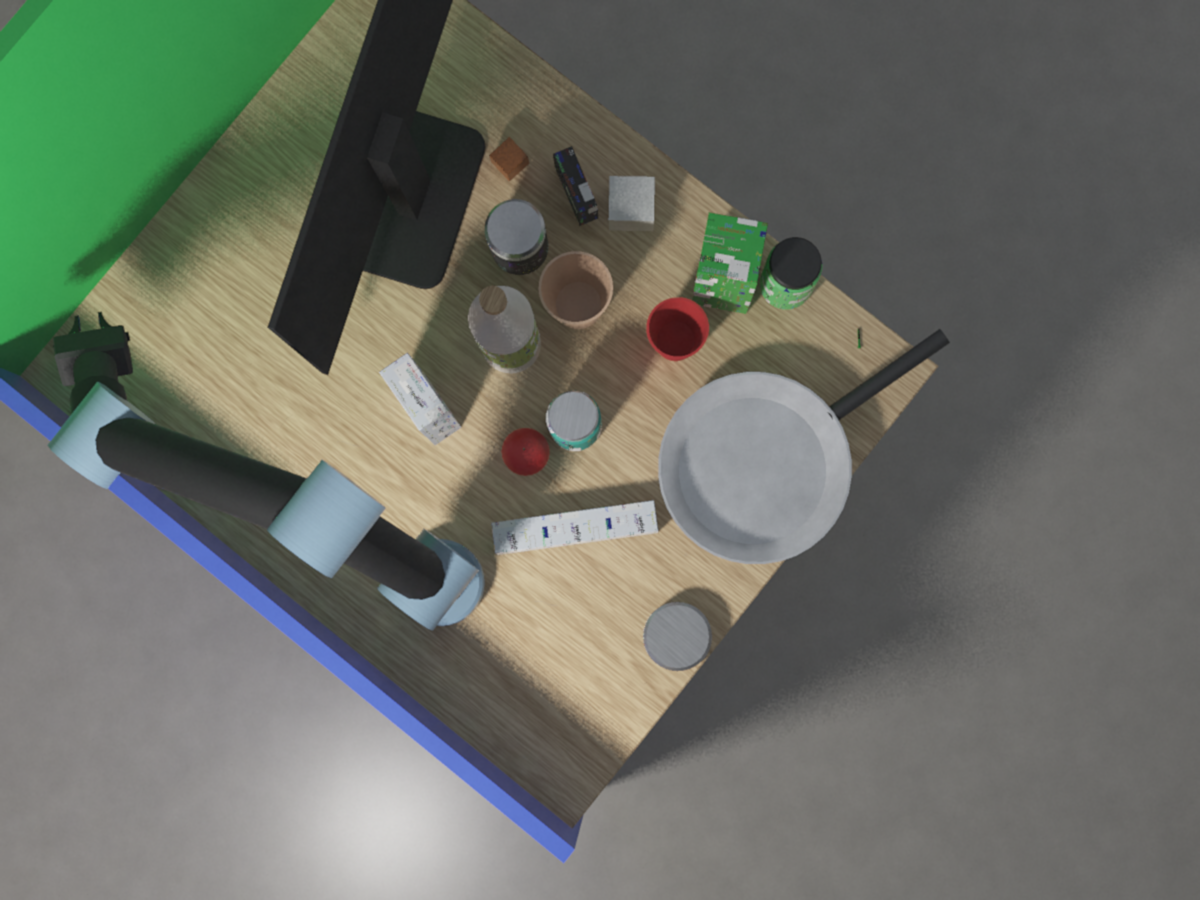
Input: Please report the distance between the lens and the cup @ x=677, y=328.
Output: Approximately 2.22 m.
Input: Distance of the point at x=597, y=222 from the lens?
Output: Approximately 2.24 m.
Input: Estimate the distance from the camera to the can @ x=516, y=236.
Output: Approximately 2.12 m.
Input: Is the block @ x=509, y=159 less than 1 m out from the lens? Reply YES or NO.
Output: NO.
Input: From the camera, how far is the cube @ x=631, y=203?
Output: Approximately 2.18 m.
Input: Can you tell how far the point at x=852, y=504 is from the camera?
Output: Approximately 2.87 m.
